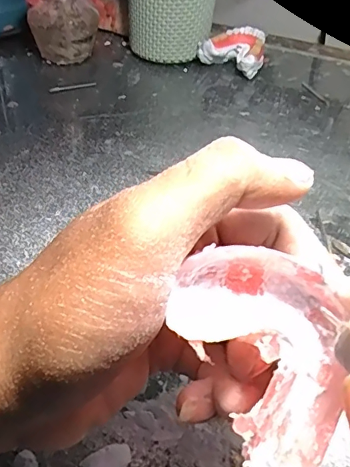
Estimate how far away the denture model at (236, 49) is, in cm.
48.8
